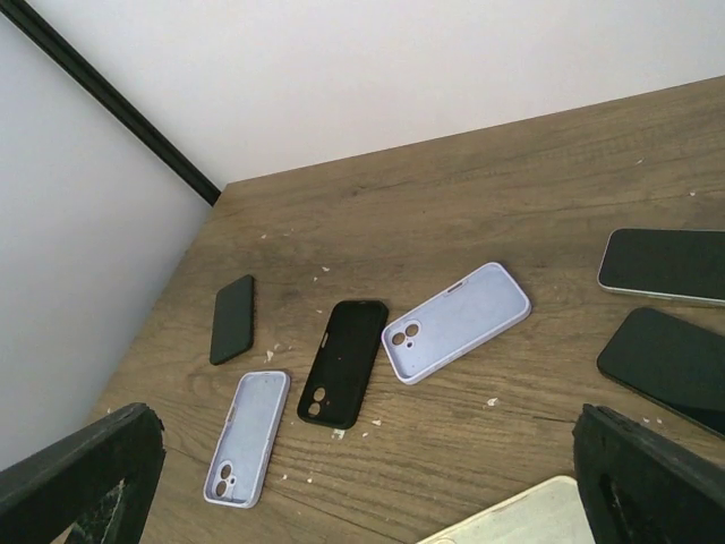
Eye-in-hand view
State whether the black case located at (341, 371) lies to the right or left of the phone case located at (487, 303) as seen in the image.
A) right
B) left
Answer:
B) left
Is it true that advancing the gripper 75 cm would make its fingertips overshoot the phone case located at (487, 303)?
A) No
B) Yes
Answer:
B) Yes
